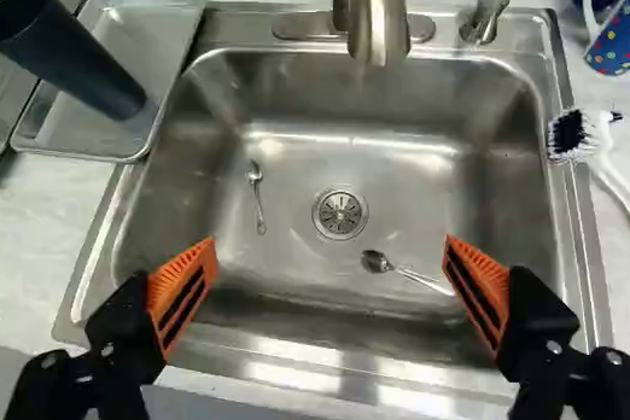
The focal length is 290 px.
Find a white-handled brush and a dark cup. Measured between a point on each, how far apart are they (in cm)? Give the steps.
White-handled brush: at (577, 135), depth ≈ 32.3 cm
Dark cup: at (70, 64), depth ≈ 33.6 cm
Difference across the image ≈ 59.3 cm
Depth difference = 33.6 − 32.3 = 1.3 cm
Distance = √(difference across the image² + depth difference²) = √(59.3² + 1.3²) = 59.3 cm
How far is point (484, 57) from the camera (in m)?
0.427
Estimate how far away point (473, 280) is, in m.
0.143
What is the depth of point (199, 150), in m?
0.526
